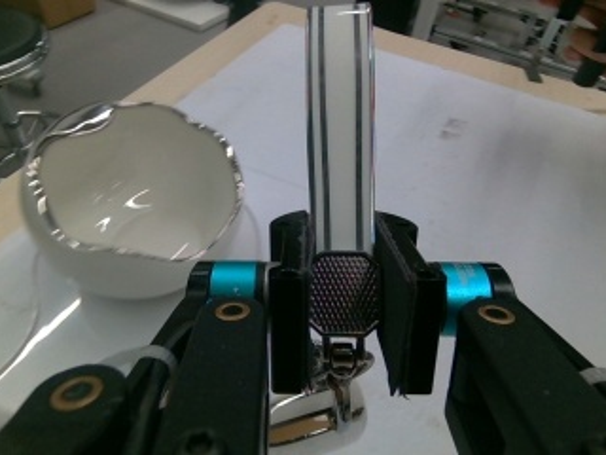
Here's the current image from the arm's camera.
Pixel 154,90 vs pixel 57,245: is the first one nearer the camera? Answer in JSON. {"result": false}
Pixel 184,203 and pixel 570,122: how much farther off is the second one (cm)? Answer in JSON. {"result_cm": 20.8}
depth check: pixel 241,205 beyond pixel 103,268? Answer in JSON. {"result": true}
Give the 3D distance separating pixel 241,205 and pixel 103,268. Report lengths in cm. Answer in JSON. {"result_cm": 9.3}
